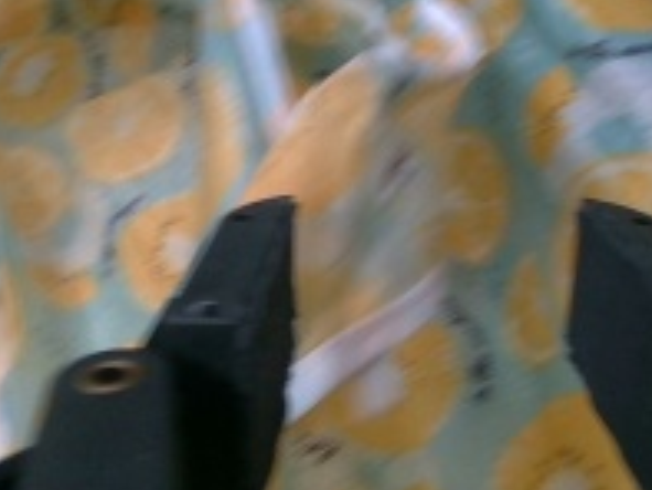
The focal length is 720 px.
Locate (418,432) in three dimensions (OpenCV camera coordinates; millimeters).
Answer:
(24, 48, 189)

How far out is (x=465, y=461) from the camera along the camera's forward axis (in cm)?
18.5

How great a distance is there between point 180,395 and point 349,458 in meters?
0.13

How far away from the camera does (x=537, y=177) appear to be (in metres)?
0.20

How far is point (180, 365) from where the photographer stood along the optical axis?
0.231 ft

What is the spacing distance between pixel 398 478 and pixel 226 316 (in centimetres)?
13.0

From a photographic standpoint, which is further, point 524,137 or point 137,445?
point 524,137

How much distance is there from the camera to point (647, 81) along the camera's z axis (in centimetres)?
18.7

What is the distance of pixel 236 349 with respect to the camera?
0.227 ft

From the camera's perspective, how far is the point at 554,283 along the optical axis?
0.636 ft

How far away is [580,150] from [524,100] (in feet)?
0.08

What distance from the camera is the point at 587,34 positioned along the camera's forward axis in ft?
0.65

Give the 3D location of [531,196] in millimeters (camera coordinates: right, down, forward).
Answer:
(58, -14, 201)

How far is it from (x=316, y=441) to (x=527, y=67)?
12.2 cm

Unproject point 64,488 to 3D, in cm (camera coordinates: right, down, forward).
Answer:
(-1.9, 1.7, 5.4)

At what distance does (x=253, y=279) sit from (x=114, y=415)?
0.02m

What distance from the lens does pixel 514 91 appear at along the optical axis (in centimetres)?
20.9

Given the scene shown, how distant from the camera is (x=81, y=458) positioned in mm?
57
